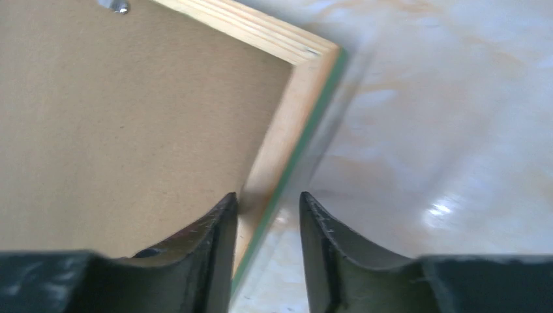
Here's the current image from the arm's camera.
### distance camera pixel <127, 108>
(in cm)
17.9 centimetres

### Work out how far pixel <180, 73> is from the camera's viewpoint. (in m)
0.160 metres

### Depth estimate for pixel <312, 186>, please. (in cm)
15.1 centimetres

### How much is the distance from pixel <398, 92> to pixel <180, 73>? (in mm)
116 millimetres

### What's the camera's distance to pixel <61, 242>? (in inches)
9.2 inches

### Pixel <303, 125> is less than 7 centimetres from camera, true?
No

